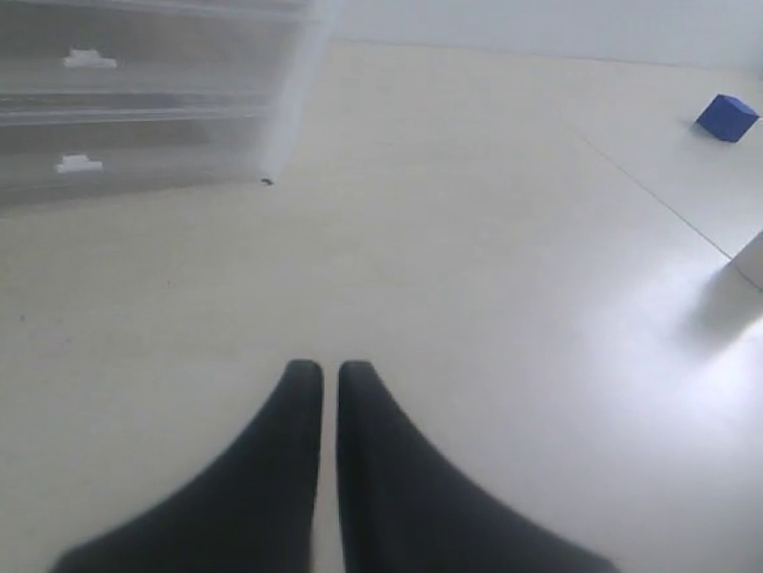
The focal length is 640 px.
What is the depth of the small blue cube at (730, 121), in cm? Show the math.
True size ≈ 7.6 cm
Edge pixels: (710, 104), (745, 133)
Size in the image = √((745 - 710)² + (133 - 104)²) = 45 px
Depth = focal length · true size / size in the image = 640 · 7.6 / 45 = 108.1 cm
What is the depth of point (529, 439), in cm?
43.3
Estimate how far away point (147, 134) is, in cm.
43.8
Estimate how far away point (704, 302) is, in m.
0.672
